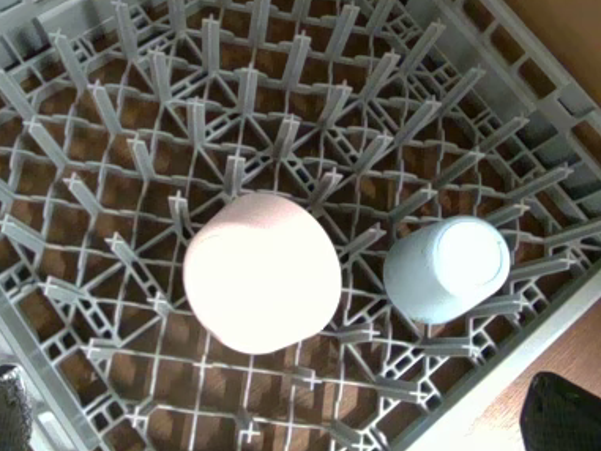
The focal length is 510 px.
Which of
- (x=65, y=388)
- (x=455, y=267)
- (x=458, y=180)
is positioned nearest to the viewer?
(x=455, y=267)

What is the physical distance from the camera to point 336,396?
43.7 cm

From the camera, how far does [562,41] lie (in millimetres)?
472

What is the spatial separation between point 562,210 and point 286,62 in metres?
0.311

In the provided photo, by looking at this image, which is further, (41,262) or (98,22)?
(98,22)

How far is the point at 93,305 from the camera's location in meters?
0.412

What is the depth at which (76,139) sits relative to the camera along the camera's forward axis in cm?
45.3

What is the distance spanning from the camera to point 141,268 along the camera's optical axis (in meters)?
0.433

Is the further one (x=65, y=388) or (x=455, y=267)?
(x=65, y=388)

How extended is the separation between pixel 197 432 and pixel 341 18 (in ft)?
1.230

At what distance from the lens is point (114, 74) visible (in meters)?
0.472

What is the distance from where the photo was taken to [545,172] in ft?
1.707

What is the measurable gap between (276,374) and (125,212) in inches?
7.50

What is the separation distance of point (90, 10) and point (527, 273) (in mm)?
459

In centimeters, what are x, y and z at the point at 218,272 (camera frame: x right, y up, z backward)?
(-5.8, -3.3, -36.0)

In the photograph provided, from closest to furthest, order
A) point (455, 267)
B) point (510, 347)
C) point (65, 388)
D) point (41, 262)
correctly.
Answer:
point (455, 267) < point (65, 388) < point (41, 262) < point (510, 347)

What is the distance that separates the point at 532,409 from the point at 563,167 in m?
0.427

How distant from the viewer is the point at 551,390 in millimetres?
90

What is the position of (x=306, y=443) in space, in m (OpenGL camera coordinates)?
(0.004, -0.178, -0.425)

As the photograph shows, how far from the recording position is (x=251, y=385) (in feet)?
1.405

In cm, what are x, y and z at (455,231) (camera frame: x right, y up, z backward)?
(10.6, -0.3, -36.2)

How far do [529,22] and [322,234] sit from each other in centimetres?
30.4

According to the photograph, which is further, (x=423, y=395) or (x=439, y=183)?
(x=439, y=183)
